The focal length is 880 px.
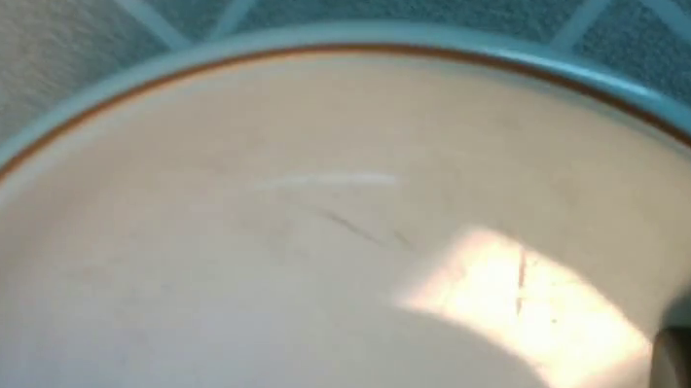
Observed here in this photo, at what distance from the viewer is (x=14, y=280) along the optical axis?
0.381ft

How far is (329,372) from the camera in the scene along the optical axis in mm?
117

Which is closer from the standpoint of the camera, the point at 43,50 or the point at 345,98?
the point at 345,98

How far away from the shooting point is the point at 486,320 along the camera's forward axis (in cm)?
11.3

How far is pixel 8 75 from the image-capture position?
129 millimetres

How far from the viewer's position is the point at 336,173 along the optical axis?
109 mm

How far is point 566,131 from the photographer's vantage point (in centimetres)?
10.2

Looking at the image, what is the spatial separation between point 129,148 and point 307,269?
1.03 inches

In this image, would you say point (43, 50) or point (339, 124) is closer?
point (339, 124)

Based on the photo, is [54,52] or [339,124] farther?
[54,52]

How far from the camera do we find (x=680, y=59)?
11.4 centimetres

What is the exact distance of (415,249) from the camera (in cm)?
11.1

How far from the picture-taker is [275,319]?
0.380 ft

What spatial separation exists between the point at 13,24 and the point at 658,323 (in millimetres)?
96

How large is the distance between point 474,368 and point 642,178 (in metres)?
0.034

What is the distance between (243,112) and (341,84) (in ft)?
0.041

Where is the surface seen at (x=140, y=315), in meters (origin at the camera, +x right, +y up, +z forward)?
(-0.026, -0.016, 0.117)

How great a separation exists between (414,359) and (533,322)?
1.6 centimetres

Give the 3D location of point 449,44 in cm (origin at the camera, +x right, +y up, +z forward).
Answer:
(1.4, 2.0, 11.9)

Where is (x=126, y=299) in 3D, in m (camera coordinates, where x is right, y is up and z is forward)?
(-0.028, -0.013, 0.117)
